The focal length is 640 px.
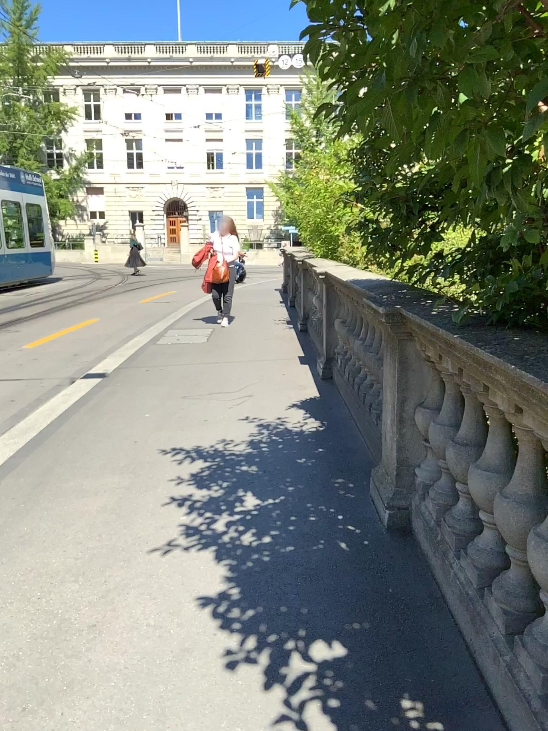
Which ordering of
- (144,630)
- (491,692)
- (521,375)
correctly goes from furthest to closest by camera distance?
1. (144,630)
2. (491,692)
3. (521,375)

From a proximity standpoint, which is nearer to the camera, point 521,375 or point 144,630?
point 521,375

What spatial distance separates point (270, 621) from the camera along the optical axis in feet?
7.64

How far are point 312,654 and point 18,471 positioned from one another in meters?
2.53

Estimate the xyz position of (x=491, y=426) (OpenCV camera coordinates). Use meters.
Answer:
(0.73, 0.20, 2.15)

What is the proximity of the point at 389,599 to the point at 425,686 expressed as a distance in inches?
18.5

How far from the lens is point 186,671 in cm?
207

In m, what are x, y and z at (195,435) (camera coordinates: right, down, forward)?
(-0.56, 0.50, 4.56)

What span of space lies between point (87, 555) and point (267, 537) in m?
0.82

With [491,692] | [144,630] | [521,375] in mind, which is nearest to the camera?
[521,375]

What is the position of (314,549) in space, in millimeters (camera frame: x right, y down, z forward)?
(182, 815, 2854)

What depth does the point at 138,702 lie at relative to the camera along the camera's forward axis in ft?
6.41

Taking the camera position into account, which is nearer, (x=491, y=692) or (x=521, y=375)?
(x=521, y=375)

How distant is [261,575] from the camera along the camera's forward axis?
264 cm

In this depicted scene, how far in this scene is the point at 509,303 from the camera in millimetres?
2092

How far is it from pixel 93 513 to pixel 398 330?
183 centimetres

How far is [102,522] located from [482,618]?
195 centimetres

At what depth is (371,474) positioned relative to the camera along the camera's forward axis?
11.0ft

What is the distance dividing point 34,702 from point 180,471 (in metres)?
1.97

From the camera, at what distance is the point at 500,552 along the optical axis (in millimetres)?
2101

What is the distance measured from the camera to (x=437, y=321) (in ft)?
7.59

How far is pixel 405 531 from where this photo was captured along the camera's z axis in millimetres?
2946
